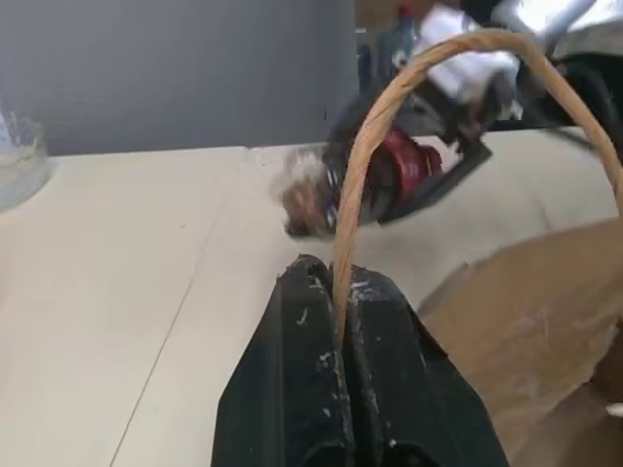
Operator: how much deeper in the frame is the point at (19, 107) than the point at (152, 292)
Tell me briefly.
Robot: Around 277 mm deeper.
Operator: I'd like the distance from the camera to the point at (242, 201). Tell me briefly.
Robot: Close to 543 mm.
Operator: farther from camera: the point at (228, 407) than the point at (433, 53)?
Robot: no
Operator: camera to the point at (519, 219) distance pls
Tell me briefly.
Robot: 463 mm from the camera.
Operator: depth of the point at (123, 449)
Tell me briefly.
Robot: Around 319 mm.
Operator: I need the actual distance from the point at (228, 407) to the point at (519, 219), not the on-screen one. Tell me briefly.
Robot: Just about 440 mm.
